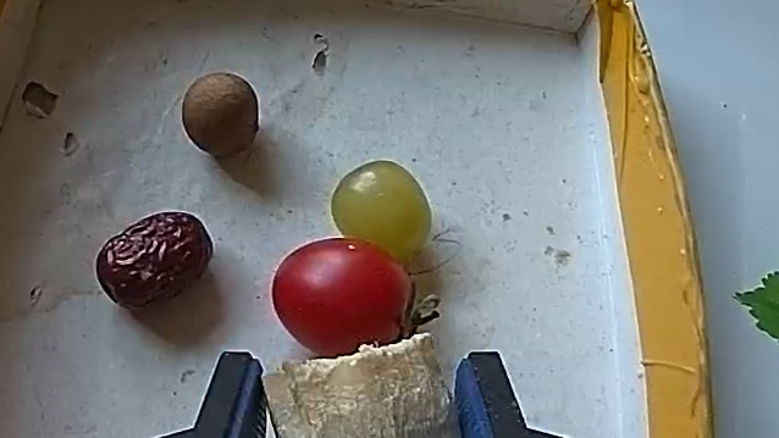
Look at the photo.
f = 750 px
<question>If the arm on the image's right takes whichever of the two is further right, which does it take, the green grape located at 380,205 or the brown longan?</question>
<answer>the green grape</answer>
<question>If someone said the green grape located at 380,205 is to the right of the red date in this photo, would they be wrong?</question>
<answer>no</answer>
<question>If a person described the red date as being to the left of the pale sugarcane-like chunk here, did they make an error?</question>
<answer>no</answer>
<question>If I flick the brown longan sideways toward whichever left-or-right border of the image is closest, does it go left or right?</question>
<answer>left</answer>
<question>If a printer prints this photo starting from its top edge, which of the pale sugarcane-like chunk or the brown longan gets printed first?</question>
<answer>the brown longan</answer>
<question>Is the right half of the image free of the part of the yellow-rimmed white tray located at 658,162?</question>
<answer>no</answer>
